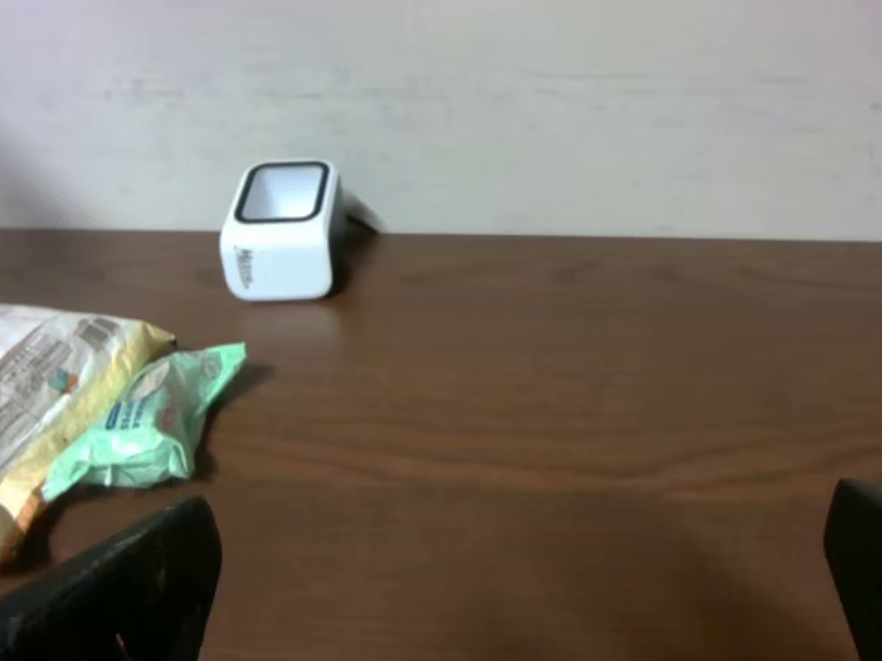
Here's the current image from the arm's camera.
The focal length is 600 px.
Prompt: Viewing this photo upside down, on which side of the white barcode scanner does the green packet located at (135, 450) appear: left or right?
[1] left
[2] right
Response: 2

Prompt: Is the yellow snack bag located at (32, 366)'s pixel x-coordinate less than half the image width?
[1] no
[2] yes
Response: 2

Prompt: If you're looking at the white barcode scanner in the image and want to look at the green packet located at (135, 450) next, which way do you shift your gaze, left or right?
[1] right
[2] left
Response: 2

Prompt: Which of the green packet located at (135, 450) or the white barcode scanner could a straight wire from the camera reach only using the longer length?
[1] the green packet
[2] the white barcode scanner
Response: 2

